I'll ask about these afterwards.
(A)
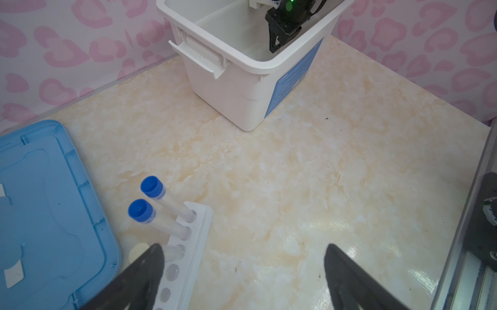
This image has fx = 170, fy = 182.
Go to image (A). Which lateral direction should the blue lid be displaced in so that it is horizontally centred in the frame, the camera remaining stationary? right
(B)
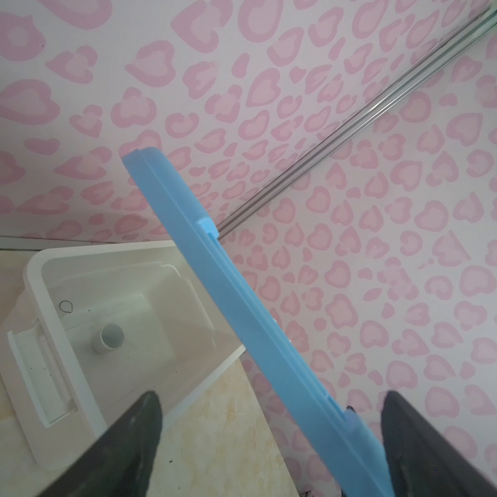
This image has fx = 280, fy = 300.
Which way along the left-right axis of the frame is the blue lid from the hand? right
